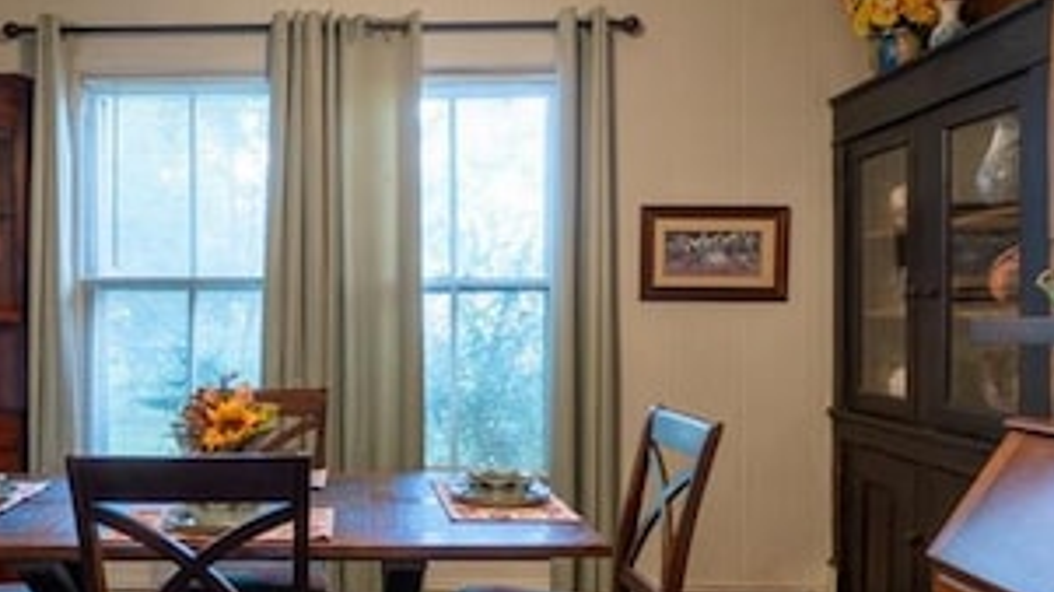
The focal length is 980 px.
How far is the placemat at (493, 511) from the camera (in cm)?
221.5
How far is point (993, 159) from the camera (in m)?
2.66
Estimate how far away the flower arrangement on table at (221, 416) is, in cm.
226.6
